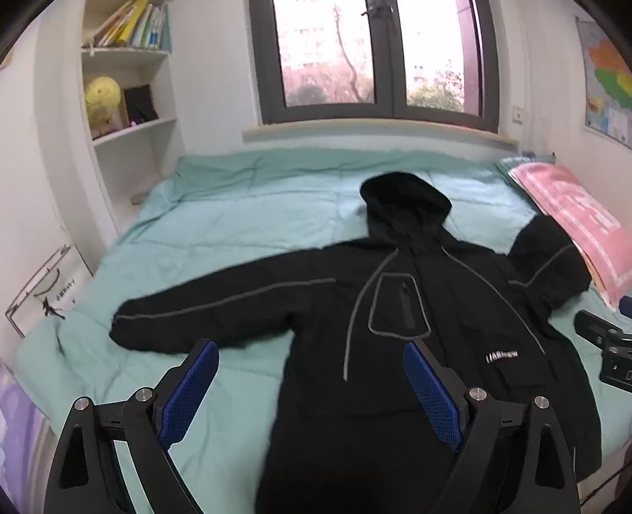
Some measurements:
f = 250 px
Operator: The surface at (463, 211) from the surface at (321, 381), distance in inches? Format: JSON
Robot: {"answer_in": 27.9}
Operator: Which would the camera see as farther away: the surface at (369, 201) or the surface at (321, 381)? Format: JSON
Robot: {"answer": "surface at (369, 201)"}
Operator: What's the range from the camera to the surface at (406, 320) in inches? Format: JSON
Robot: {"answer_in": 15.4}
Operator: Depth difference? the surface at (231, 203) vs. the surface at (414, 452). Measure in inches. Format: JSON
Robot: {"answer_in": 25.7}
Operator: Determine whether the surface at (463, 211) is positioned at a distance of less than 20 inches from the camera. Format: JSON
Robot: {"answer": false}
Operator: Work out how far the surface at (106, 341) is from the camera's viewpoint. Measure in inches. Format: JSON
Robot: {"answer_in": 14.2}
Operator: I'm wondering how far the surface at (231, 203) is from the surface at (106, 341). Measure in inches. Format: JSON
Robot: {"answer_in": 24.5}
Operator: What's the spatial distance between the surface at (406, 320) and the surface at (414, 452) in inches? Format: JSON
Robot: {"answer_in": 8.8}
